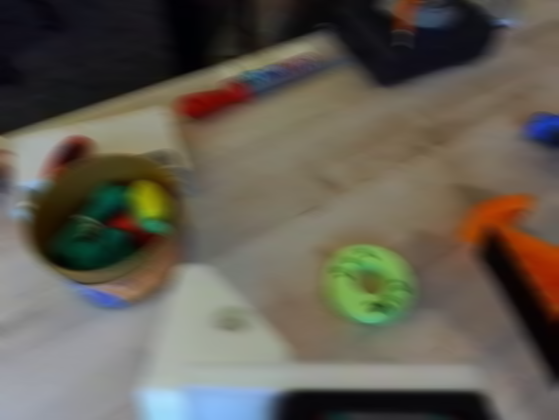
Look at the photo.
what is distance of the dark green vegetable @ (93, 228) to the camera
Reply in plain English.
The camera's distance to the dark green vegetable @ (93, 228) comes out to 42.5 cm.
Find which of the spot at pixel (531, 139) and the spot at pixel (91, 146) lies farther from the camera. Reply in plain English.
Comparing how far the spot at pixel (531, 139) and the spot at pixel (91, 146) are from the camera, the farther is the spot at pixel (531, 139).
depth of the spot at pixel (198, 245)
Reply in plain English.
The spot at pixel (198, 245) sits 49.7 cm from the camera.
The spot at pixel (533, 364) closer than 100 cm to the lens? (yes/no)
Yes
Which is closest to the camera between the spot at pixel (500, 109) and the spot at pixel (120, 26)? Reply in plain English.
Of the two, the spot at pixel (500, 109) and the spot at pixel (120, 26), the one nearest the camera is the spot at pixel (500, 109).
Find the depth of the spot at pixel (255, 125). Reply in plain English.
The camera's distance to the spot at pixel (255, 125) comes out to 61.6 cm.
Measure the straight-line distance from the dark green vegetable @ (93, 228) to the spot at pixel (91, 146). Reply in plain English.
Between the dark green vegetable @ (93, 228) and the spot at pixel (91, 146), the distance is 13.5 cm.
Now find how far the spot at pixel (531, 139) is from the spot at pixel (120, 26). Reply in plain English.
The spot at pixel (531, 139) lies at a distance from the spot at pixel (120, 26) of about 229.5 cm.
